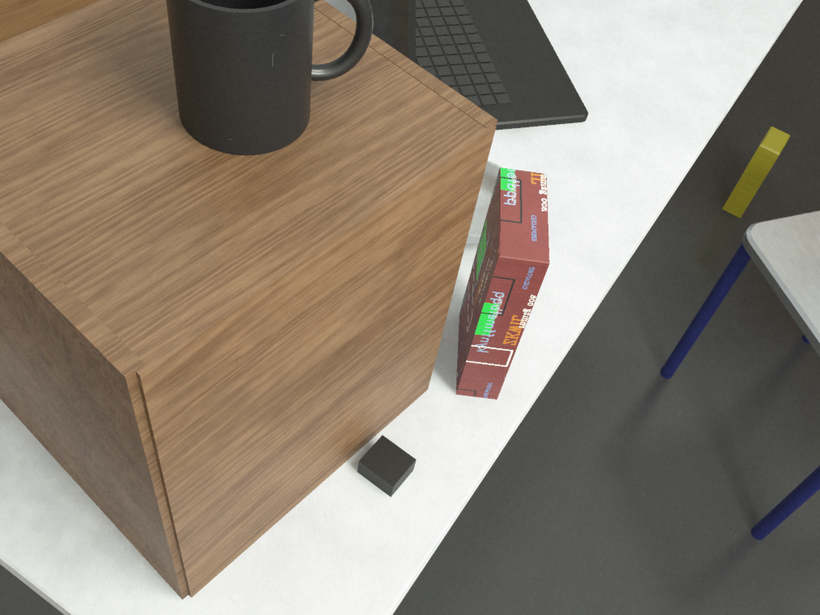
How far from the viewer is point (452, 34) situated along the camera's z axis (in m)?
1.106

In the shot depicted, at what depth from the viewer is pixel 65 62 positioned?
54.2cm

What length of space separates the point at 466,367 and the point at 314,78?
0.324 metres

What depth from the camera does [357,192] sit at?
0.507 meters

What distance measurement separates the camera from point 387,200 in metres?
0.506

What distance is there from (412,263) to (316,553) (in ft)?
0.860

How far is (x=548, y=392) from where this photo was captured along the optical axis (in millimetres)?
1865

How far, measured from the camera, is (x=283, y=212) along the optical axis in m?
0.491

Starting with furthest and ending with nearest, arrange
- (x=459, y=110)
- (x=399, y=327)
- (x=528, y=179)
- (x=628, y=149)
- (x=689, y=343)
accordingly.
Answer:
(x=689, y=343) → (x=628, y=149) → (x=528, y=179) → (x=399, y=327) → (x=459, y=110)

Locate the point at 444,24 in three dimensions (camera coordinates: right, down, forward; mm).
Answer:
(43, -357, 1116)

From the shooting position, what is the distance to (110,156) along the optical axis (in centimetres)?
50.0

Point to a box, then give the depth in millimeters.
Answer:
[503, 282], 672 millimeters

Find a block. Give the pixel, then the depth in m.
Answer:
(386,465), 0.731 m

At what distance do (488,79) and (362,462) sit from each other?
21.13 inches

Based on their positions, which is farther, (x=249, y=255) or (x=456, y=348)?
(x=456, y=348)

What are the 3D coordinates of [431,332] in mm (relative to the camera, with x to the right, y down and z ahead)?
(17, 20, 710)

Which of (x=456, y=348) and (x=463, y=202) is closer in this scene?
(x=463, y=202)

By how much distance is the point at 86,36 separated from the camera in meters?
0.559

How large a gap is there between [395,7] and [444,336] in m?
0.348
